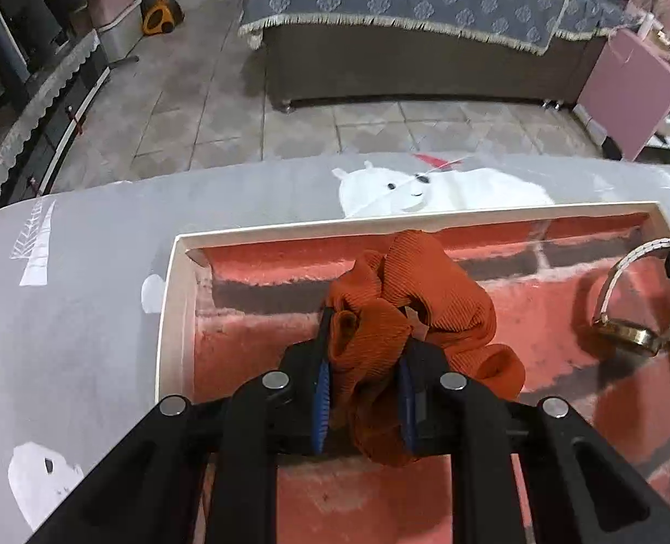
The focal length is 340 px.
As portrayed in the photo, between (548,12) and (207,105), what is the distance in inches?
64.83

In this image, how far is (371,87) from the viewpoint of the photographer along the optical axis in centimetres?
127.6

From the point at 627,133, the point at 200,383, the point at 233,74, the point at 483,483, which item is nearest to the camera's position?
the point at 483,483

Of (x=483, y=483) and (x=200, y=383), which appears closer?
(x=483, y=483)

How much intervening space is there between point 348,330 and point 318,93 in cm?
142.2

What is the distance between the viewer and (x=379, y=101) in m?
1.39

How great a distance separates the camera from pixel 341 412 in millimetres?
95

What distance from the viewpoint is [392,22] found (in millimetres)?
975

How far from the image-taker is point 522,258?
18.3 centimetres

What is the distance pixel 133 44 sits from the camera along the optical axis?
1.81 m

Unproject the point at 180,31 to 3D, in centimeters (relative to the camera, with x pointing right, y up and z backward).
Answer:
(-125.0, 178.1, -190.4)

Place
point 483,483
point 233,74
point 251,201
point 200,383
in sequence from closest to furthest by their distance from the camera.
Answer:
point 483,483, point 200,383, point 251,201, point 233,74

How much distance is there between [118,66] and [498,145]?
251.6cm

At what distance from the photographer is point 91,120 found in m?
1.43

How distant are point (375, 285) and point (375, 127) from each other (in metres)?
1.35

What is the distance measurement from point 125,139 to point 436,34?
150.0 cm

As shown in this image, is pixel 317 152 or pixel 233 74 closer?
pixel 317 152

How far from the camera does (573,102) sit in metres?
1.36

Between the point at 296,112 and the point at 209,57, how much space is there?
0.90m

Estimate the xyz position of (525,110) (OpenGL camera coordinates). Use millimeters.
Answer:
(993, 829, -1411)

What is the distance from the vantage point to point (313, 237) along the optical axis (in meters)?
0.17

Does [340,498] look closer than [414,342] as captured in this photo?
No

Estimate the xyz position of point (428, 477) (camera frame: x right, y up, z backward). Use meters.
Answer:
(0.041, -0.098, -0.133)
